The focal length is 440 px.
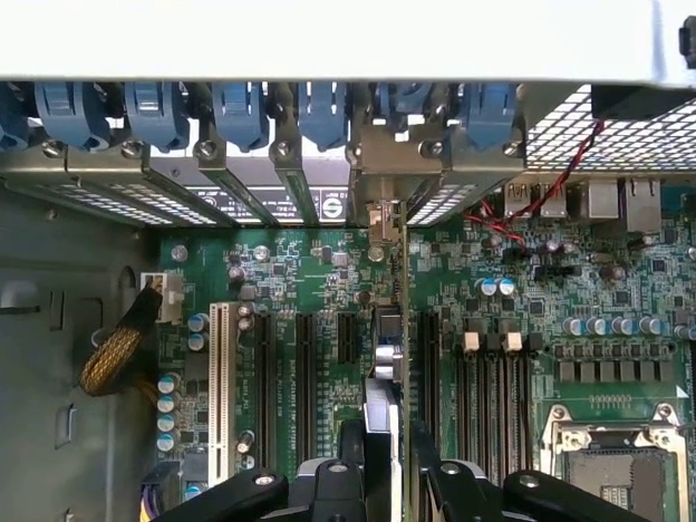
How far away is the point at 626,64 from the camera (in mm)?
77

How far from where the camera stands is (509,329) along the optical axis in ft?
0.723

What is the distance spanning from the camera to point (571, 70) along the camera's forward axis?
0.253 ft

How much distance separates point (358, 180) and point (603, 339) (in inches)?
6.87

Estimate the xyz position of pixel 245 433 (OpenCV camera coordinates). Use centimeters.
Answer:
(-5.1, 8.6, 21.7)

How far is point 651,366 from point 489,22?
0.214 meters

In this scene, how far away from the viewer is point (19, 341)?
0.450ft

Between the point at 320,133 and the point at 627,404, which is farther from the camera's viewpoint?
the point at 627,404

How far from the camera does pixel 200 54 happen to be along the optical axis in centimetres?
7.5

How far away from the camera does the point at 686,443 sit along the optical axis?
0.730ft

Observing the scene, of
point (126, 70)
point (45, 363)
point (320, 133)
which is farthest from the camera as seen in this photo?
point (45, 363)

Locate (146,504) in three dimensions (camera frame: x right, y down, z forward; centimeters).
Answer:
(-8.7, 10.6, 18.7)

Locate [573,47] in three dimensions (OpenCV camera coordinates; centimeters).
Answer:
(4.0, -3.8, 7.7)

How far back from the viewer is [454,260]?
22.8 cm

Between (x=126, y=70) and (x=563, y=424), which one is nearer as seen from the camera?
(x=126, y=70)

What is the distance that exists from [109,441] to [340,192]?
154 mm

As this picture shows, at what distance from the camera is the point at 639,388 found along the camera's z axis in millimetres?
224

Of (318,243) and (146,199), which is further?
(318,243)

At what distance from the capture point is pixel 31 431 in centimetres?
14.2

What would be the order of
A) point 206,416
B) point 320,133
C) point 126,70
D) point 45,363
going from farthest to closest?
point 206,416
point 45,363
point 320,133
point 126,70

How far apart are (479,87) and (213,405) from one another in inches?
7.14

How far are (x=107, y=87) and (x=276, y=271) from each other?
0.129 meters

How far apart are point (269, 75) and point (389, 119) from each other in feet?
0.160
